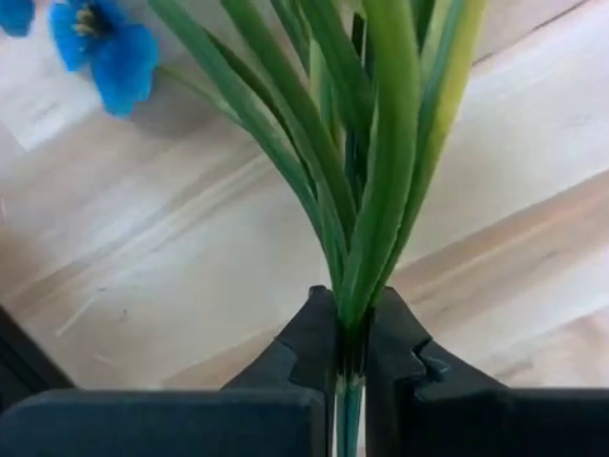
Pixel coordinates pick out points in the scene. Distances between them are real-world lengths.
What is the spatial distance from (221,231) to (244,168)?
0.073ft

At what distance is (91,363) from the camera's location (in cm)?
15.2

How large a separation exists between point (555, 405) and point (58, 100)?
136mm

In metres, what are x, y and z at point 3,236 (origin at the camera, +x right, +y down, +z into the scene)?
(-0.099, 0.003, 0.133)

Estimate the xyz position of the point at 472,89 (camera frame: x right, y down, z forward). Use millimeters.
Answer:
(47, -39, 115)

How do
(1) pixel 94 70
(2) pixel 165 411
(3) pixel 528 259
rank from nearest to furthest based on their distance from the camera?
1. (2) pixel 165 411
2. (1) pixel 94 70
3. (3) pixel 528 259

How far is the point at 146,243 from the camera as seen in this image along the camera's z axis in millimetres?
134

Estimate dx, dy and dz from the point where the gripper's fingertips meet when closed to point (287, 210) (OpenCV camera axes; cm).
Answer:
(-1.5, -2.6, 1.9)

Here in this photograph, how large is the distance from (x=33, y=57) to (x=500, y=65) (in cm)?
13.1

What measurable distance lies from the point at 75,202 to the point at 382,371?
0.110 meters

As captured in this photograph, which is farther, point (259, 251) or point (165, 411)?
point (259, 251)

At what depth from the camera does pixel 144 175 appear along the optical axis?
126 mm

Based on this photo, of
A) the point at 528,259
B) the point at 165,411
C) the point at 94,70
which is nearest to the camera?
the point at 165,411

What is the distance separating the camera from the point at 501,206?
12.7 cm

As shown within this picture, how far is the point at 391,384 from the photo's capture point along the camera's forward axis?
0.205ft

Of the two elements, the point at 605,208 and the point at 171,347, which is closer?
the point at 605,208

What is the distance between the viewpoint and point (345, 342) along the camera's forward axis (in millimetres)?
89

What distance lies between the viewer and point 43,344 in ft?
0.484

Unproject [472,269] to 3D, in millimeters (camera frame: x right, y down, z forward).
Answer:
(55, 14, 135)

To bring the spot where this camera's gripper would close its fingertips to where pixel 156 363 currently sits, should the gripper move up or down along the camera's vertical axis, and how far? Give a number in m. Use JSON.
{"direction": "down", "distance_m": 0.030}

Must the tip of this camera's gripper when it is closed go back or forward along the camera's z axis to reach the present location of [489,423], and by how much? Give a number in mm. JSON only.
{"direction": "back", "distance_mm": 72}

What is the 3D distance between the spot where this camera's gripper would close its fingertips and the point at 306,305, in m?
0.019

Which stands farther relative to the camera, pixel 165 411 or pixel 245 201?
pixel 245 201

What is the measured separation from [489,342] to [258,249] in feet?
0.289

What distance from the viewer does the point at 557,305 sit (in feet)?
0.457

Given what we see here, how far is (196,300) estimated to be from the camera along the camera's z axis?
14.1cm

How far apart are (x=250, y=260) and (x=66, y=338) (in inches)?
3.00
